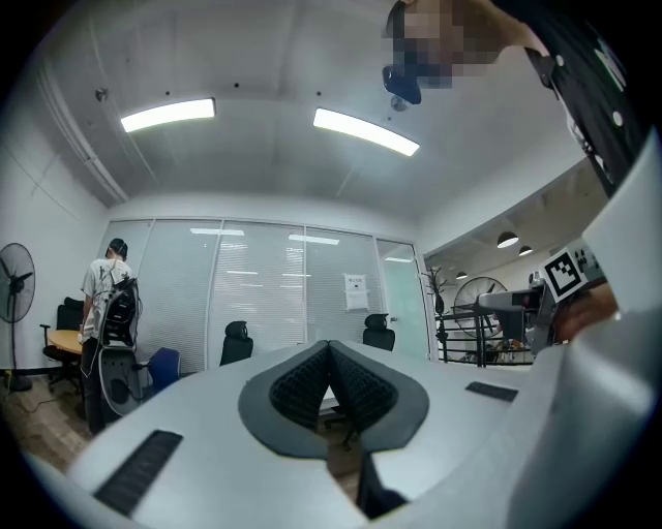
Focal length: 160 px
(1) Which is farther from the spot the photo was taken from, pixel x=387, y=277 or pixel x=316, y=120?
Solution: pixel x=387, y=277
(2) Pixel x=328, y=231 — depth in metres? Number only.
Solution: 2.22
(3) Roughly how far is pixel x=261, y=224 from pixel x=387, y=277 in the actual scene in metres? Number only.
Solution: 1.99
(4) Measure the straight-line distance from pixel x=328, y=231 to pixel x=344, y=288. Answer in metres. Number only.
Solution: 0.85
